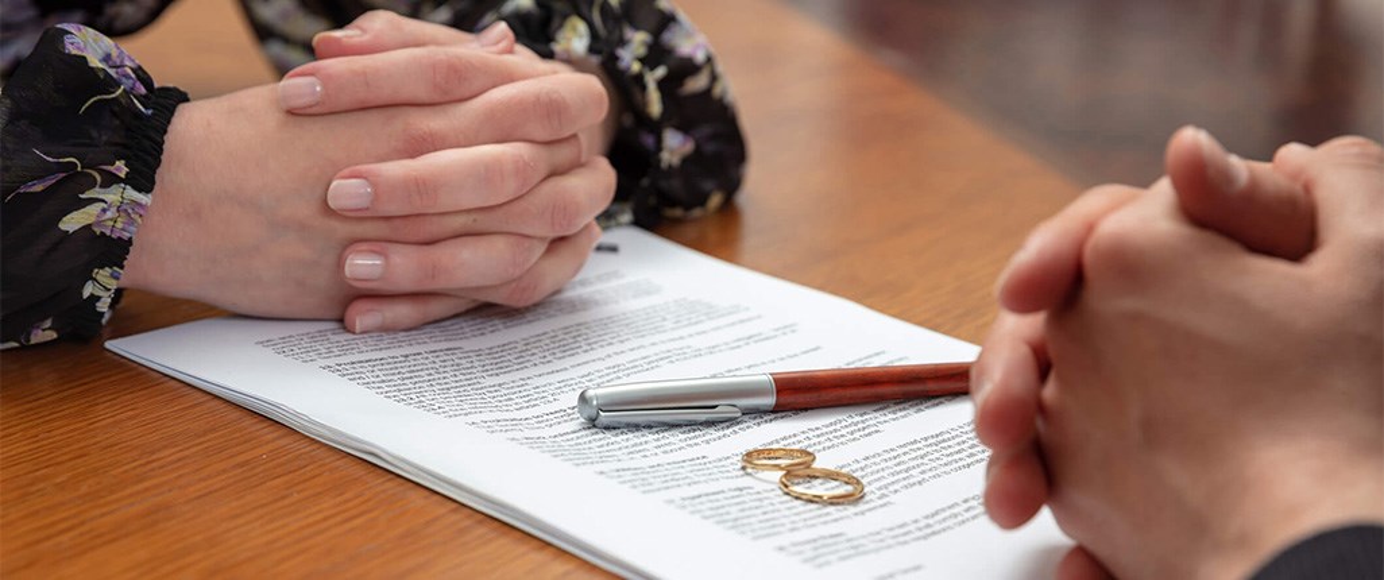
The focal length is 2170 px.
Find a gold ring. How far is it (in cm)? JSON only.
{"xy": [822, 475], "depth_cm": 55.4}
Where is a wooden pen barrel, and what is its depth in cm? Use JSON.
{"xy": [868, 385], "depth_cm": 60.5}
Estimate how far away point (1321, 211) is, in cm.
49.1
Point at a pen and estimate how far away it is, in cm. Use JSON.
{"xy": [765, 393], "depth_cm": 59.6}
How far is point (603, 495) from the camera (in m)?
0.538
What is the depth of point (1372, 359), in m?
0.471
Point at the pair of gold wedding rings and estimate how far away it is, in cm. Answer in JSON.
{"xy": [803, 474], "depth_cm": 55.4}
